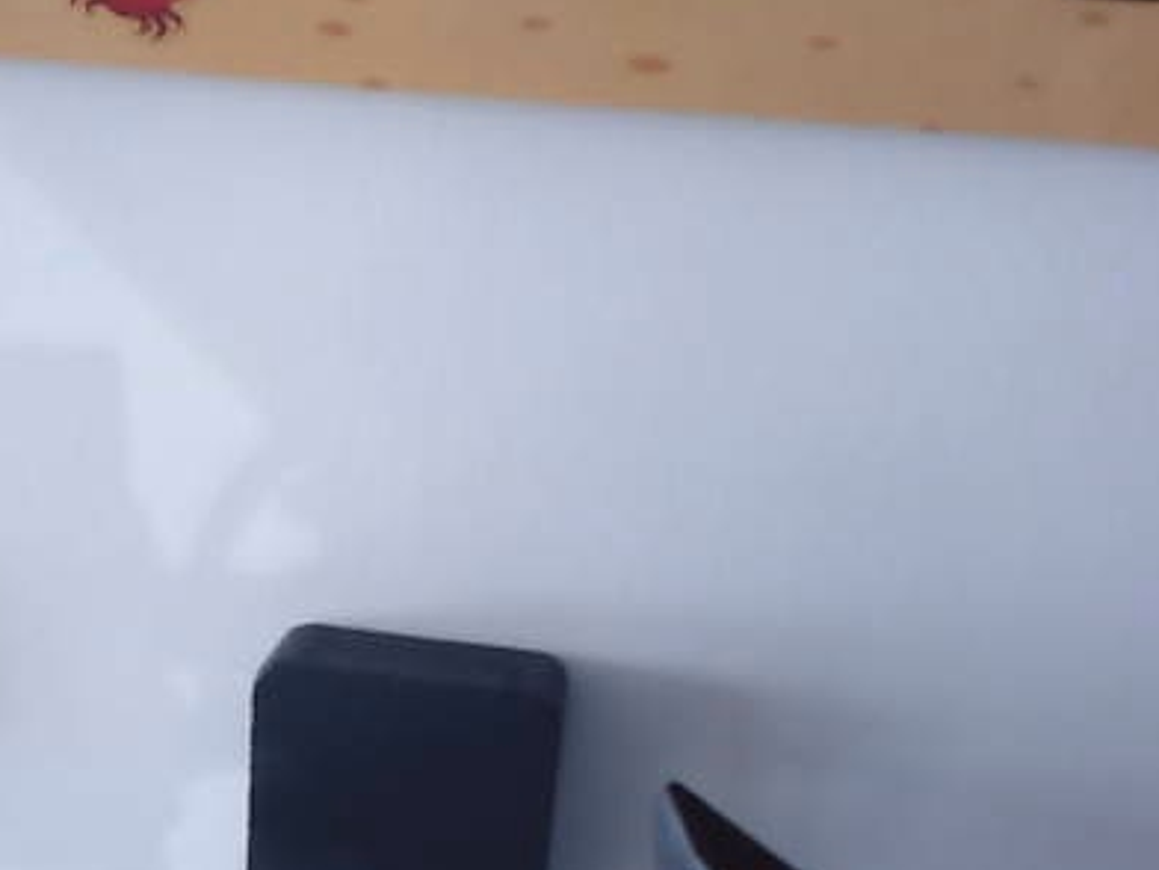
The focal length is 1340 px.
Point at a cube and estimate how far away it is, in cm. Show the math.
Pixel: (400, 791)
Edge pixels: (250, 777), (553, 814)
Size in pixels = √((553 − 250)² + (814 − 777)²) = 305 px
Real size ≈ 3.1 cm
Distance from the camera = focal length × real size ÷ size in pixels = 1340 × 3.1 ÷ 305 = 13.6 cm
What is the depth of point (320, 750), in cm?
13.6
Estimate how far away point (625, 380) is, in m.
0.130
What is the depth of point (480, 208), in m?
0.127
